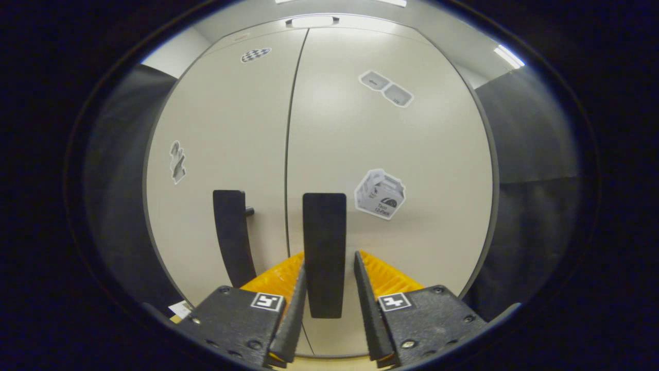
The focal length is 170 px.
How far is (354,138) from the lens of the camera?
5.61 inches

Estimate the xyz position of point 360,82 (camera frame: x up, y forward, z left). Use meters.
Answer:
(0.132, 0.142, -0.033)

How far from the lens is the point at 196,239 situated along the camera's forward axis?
5.36 inches

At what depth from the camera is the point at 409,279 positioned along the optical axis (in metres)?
0.084

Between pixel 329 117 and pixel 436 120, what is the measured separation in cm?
12.0

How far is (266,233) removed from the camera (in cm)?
14.1

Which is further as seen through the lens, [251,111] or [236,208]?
[251,111]

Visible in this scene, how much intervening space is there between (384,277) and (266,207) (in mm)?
116

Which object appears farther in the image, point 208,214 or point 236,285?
point 208,214

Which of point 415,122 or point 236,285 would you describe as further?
point 415,122

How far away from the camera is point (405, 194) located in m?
0.143

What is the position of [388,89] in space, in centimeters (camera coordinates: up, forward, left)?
(12.4, 14.2, -6.4)

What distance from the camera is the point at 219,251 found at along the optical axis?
0.137 meters

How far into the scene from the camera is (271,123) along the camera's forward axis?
0.463 feet

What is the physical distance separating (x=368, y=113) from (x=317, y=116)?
49 millimetres

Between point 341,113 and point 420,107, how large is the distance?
9.0 centimetres

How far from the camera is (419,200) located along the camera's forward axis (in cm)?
14.2

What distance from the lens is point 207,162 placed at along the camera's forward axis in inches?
5.42

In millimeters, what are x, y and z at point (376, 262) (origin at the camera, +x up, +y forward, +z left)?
(-66, 117, -37)

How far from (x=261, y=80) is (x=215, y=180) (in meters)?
0.139
